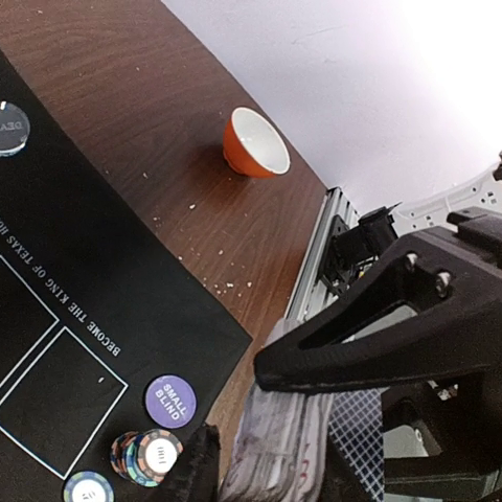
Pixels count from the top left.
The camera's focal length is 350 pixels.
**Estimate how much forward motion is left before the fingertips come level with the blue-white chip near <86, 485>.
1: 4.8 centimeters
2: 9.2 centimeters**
1

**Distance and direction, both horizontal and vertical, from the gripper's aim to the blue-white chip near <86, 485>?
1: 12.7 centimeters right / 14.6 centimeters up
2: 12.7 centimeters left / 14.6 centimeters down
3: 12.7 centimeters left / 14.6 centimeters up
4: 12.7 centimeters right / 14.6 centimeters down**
2

